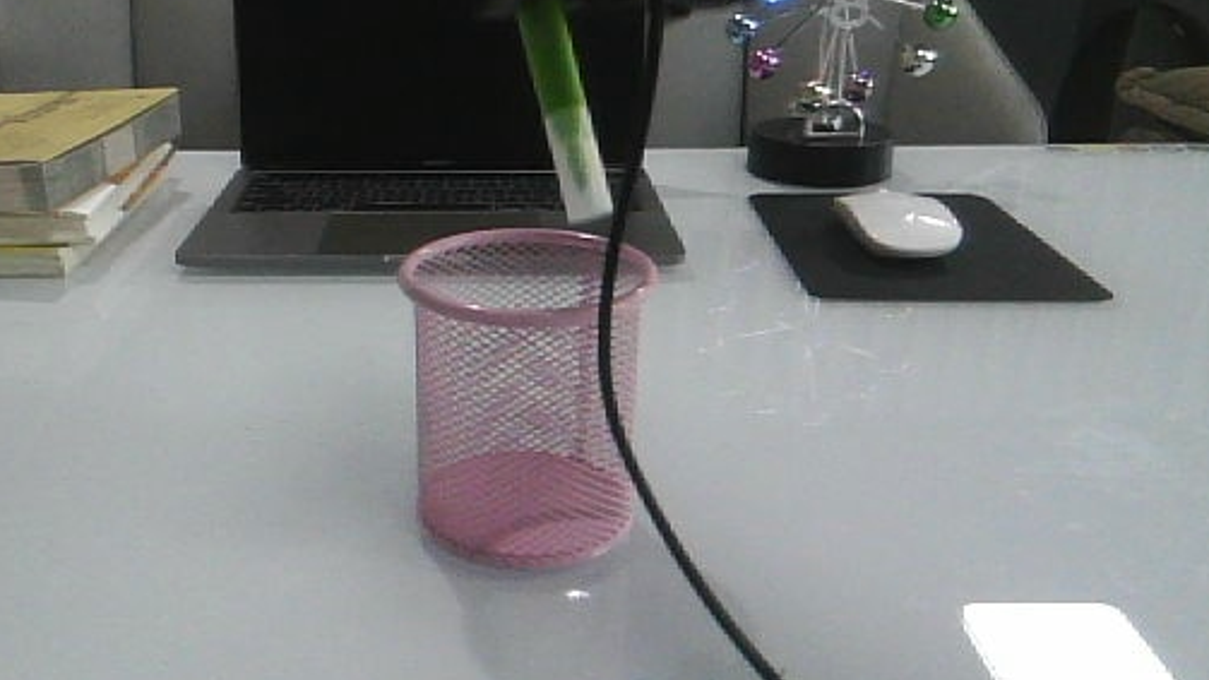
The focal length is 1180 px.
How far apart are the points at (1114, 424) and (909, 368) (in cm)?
9.2
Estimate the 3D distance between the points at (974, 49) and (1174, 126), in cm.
75.1
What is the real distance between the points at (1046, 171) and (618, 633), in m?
0.678
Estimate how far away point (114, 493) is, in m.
0.465
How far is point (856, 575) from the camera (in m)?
0.410
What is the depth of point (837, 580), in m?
0.409
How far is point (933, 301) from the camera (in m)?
0.644
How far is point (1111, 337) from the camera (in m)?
0.599
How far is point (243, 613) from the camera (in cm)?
39.3
